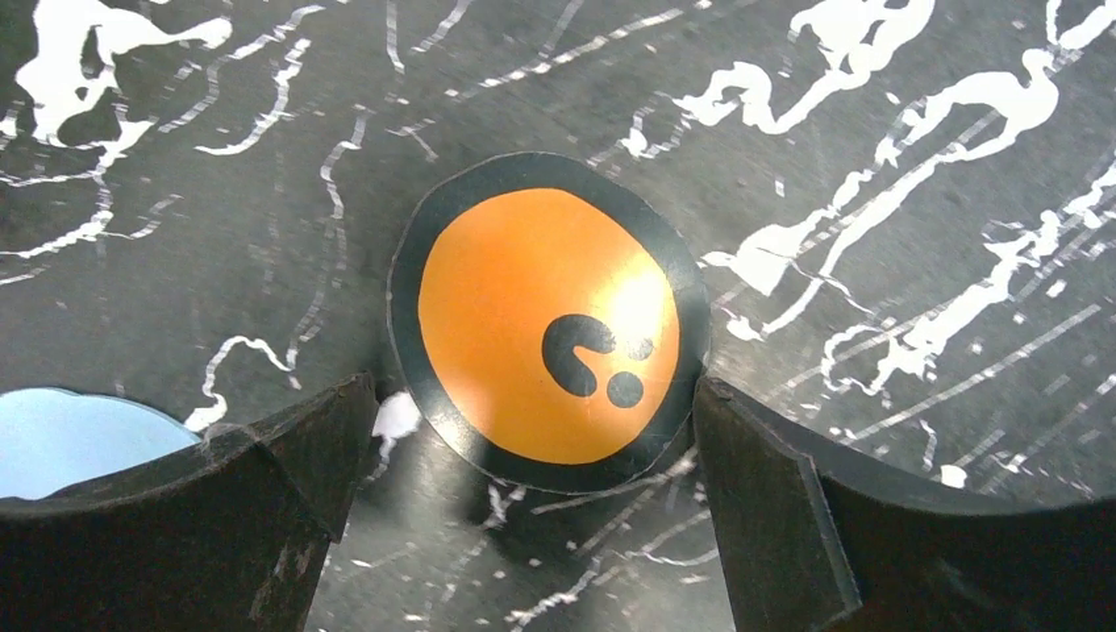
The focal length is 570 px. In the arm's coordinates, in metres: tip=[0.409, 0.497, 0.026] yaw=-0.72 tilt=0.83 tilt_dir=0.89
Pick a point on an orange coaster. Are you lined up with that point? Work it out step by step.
Orange coaster: pixel (548, 302)
Going straight down, the gripper lands at: (529, 389)
Offset right in the picture ≈ 0.005 m
Offset up in the picture ≈ 0.023 m
Picture right, in the arm's axes = (cos(yaw), sin(yaw)) = (cos(-0.72), sin(-0.72)) = (0.752, -0.659)
Picture up, in the arm's axes = (-sin(yaw), cos(yaw)) = (0.659, 0.752)
Move = offset right · picture right + offset up · picture up = 0.005 · (0.752, -0.659) + 0.023 · (0.659, 0.752) = (0.019, 0.014) m
Goal = tip + move = (0.409, 0.497) + (0.019, 0.014) = (0.428, 0.511) m
Distance to move = √(0.019² + 0.014²) = 0.024 m
Lined up (within 0.02 m)? 0.024 ≥ 0.02, so no
